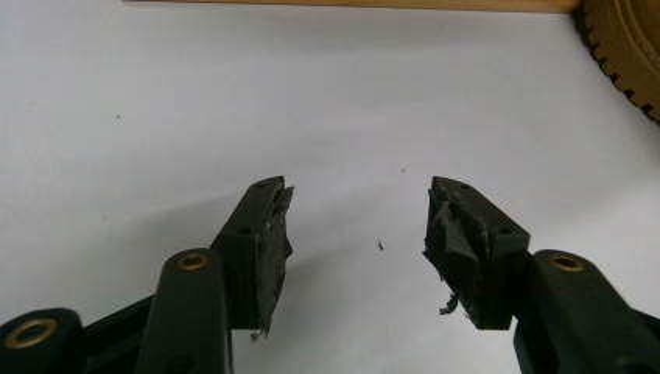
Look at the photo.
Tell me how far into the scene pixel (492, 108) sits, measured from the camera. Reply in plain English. Measured from the camera, pixel (492, 108) is 9.2 inches away.
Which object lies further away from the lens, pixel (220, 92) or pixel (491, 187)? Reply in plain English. In terms of distance to the camera, between pixel (220, 92) and pixel (491, 187) the larger belongs to pixel (491, 187).
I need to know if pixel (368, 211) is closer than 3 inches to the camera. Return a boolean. false
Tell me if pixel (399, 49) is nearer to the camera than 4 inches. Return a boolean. false
